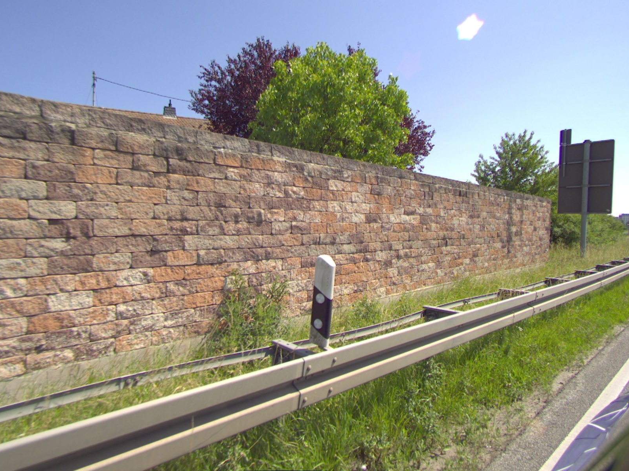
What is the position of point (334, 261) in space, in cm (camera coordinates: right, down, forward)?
(29, 36, 579)

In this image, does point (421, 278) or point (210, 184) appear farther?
point (421, 278)

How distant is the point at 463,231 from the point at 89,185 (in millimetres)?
7737

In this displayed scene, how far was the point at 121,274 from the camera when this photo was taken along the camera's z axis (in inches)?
139

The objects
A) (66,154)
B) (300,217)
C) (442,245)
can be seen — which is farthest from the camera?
(442,245)

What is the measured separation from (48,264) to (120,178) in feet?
3.05

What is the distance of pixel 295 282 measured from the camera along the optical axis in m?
5.21

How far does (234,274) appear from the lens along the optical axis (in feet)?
14.6

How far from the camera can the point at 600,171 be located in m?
16.9

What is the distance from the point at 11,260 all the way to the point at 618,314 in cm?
879

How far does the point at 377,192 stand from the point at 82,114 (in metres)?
4.50

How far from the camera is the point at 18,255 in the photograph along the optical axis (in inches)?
115

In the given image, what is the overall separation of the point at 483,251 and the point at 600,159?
1090cm

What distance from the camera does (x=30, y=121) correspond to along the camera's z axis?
2.96 metres

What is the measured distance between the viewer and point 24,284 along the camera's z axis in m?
2.97

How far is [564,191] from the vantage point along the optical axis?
17.9m

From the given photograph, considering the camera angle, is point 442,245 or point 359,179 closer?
point 359,179

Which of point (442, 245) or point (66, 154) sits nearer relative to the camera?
point (66, 154)

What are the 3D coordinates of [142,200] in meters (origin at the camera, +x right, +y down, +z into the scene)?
(-1.65, -0.32, 3.64)

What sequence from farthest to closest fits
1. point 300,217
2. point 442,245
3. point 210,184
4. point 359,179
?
point 442,245 → point 359,179 → point 300,217 → point 210,184

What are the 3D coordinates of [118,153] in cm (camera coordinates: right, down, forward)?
(-180, -73, 346)

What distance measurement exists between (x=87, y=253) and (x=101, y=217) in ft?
1.09

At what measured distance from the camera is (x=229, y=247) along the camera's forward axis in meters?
4.40
